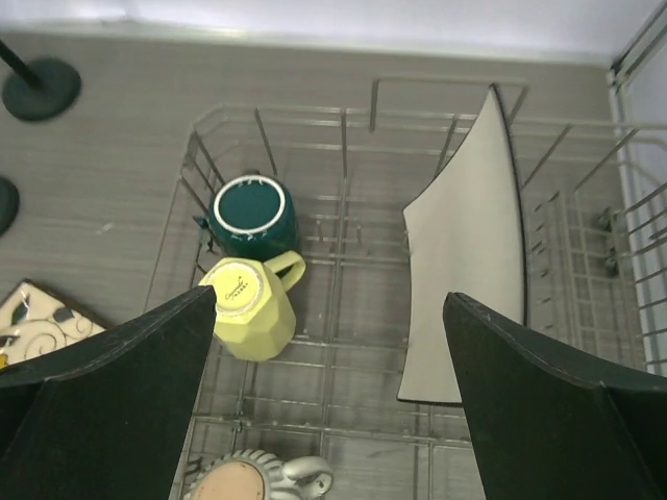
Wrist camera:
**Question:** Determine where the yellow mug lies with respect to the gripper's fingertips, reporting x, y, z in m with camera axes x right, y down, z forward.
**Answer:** (-0.063, 0.041, 0.191)

